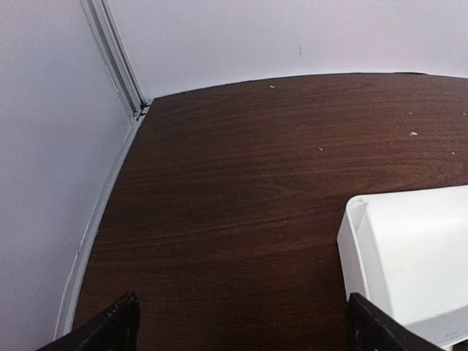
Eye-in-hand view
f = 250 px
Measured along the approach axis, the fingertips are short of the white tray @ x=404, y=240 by 6.4 centimetres.
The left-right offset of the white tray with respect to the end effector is 12.5 centimetres to the right.
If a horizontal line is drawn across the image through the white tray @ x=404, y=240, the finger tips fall below it.
